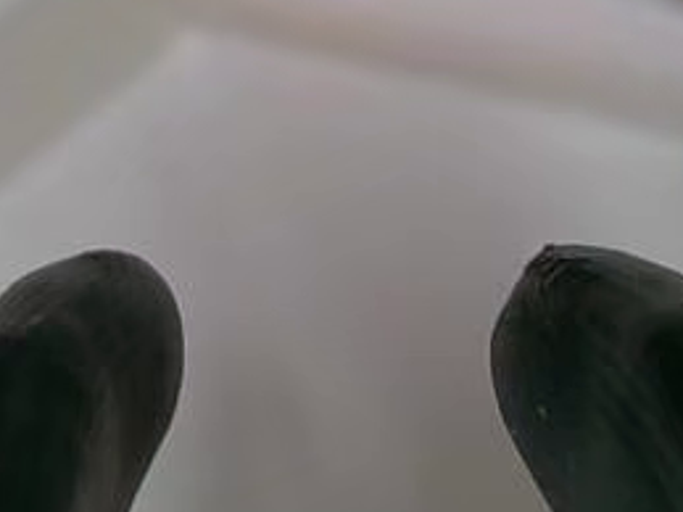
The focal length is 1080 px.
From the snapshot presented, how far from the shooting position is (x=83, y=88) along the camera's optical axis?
17.9cm

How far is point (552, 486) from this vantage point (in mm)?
89

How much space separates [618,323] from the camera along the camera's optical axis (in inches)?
3.18

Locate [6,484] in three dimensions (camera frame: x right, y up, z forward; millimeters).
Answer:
(-21, -14, 64)

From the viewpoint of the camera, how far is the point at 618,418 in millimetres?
77

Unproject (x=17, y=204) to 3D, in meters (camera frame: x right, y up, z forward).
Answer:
(-0.054, 0.009, 0.175)

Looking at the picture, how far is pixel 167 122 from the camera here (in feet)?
0.564

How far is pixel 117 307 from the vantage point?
0.086 m

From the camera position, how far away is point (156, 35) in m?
0.179

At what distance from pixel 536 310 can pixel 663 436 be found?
22 millimetres

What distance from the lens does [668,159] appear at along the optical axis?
14.2cm

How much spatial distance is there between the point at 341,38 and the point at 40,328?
0.317 ft

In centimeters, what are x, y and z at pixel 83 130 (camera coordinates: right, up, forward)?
(-4.3, 2.1, 17.6)

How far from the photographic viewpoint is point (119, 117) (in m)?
0.175
